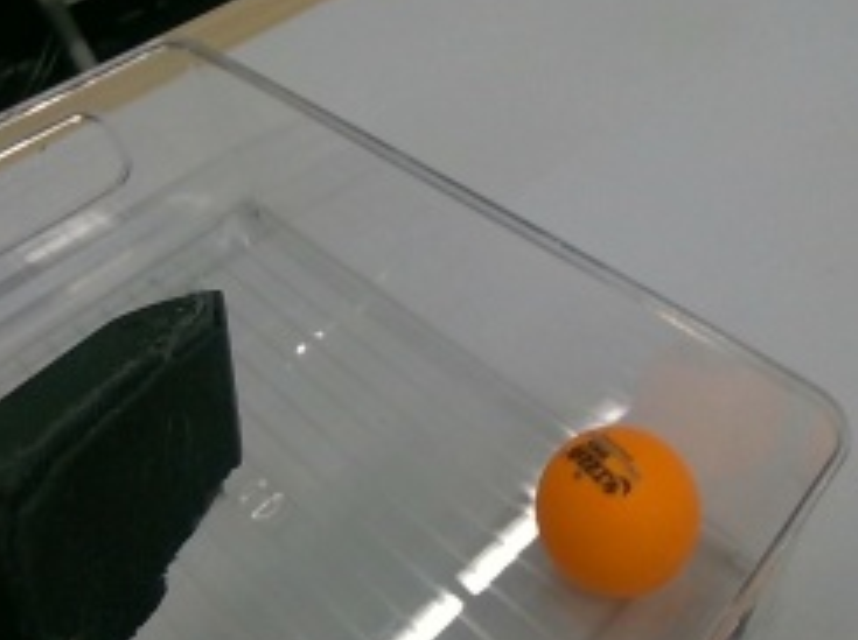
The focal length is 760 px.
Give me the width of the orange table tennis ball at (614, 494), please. The estimated width of the orange table tennis ball at (614, 494) is 3.8cm.
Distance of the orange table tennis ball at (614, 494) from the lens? Seen from the camera, the orange table tennis ball at (614, 494) lies at a depth of 17.4cm.
